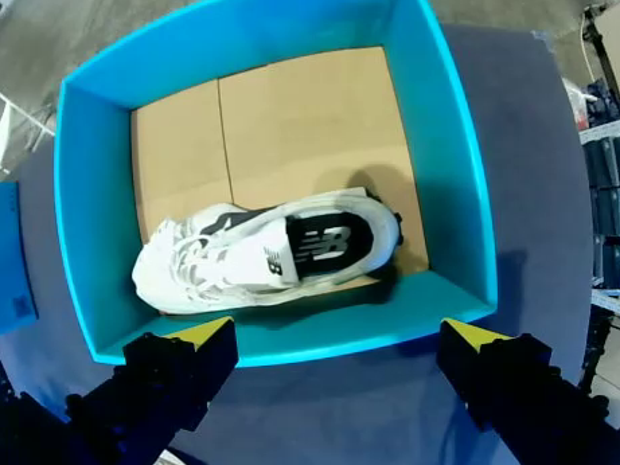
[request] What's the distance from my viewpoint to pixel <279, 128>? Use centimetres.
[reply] That's 31.2 cm.
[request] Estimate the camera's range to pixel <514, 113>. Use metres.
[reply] 0.290 m from the camera.
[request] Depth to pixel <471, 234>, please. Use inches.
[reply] Around 7.6 in.
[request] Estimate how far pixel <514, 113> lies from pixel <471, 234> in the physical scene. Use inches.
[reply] Somewhere around 9.7 in.
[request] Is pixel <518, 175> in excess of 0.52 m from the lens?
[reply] No.
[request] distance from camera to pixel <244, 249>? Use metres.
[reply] Close to 0.234 m.
